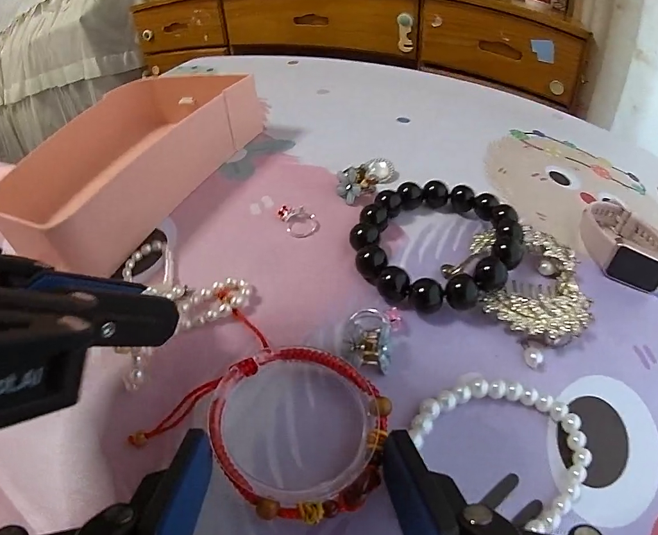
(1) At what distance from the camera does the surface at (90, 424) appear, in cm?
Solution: The surface at (90, 424) sits about 13.2cm away.
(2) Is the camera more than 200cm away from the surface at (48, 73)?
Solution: No
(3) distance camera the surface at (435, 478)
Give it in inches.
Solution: Somewhere near 3.3in.
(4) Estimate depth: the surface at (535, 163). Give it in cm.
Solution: 26.3cm from the camera.
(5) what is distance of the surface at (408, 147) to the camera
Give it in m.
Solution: It's roughly 0.267m from the lens.
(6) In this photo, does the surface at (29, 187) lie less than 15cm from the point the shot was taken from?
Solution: No
